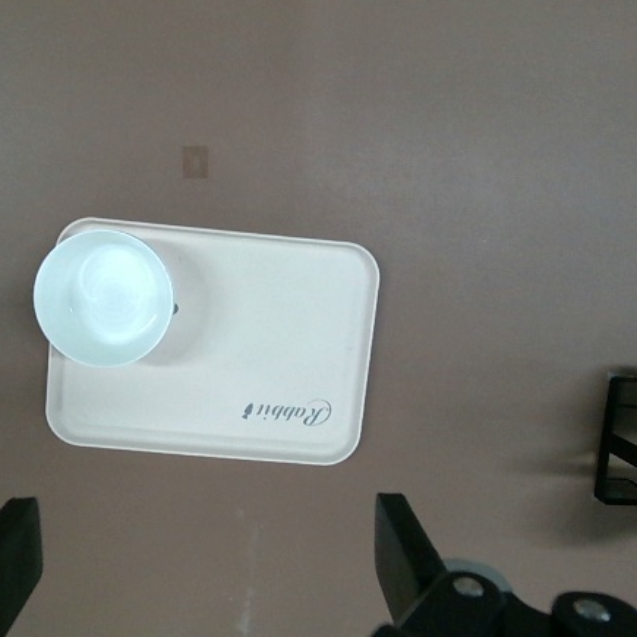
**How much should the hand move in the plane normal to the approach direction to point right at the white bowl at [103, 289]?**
The alignment correction needed for the white bowl at [103, 289] in gripper coordinates is 12 centimeters to the left and 3 centimeters up.

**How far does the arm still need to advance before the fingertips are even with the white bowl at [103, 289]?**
To be level with the white bowl at [103, 289], the gripper must still advance 36 centimeters.

